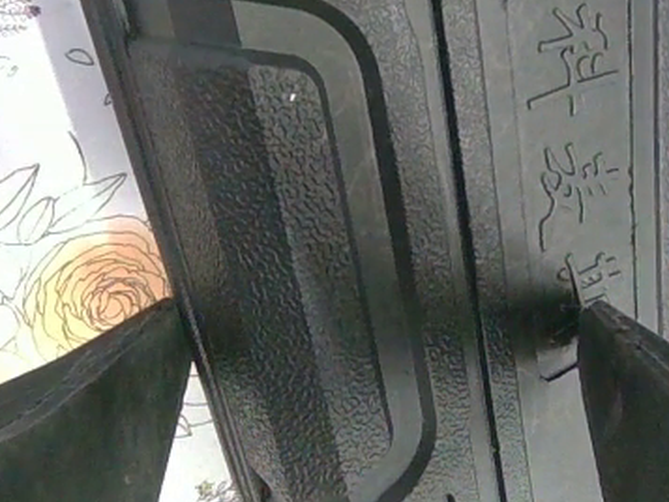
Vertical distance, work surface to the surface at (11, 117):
0.0 cm.
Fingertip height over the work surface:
4.2 cm.
